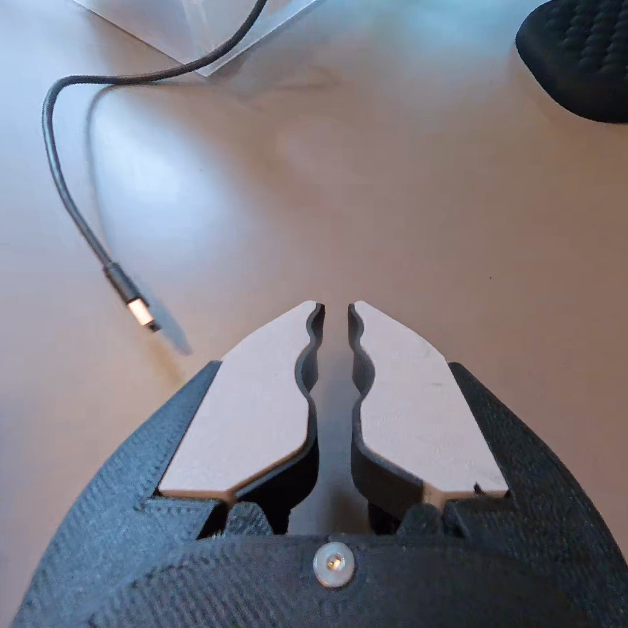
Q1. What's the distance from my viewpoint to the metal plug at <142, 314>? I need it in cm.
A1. Roughly 17.5 cm.

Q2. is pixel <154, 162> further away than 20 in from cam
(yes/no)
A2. No.

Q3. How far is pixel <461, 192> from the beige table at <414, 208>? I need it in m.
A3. Straight line: 0.034 m.

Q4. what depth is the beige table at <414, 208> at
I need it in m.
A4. About 0.211 m.

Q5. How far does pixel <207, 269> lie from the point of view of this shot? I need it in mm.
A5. Around 193 mm.

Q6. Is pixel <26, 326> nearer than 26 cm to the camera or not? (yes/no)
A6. Yes.

